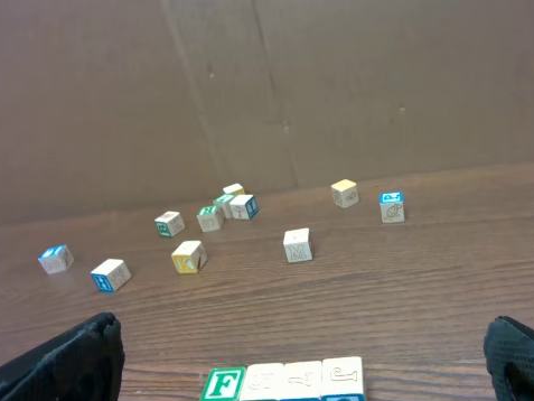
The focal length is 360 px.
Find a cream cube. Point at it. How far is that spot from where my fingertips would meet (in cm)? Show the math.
Where the fingertips would meet: at (311, 333), depth ≈ 9.5 cm
Cream cube: at (110, 274), depth ≈ 46.6 cm
Ahead = object depth - fingertip depth = 46.6 - 9.5 = 37.1 cm
Right of the fingertips ≈ -26.1 cm
Down from the fingertips ≈ 6.2 cm
Straight-line distance = √(ahead² + right² + down²) = √(37.1² + (-26.1)² + 6.2²) = 45.8 cm
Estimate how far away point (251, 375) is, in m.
0.276
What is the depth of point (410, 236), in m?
0.450
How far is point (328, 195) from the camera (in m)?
0.607
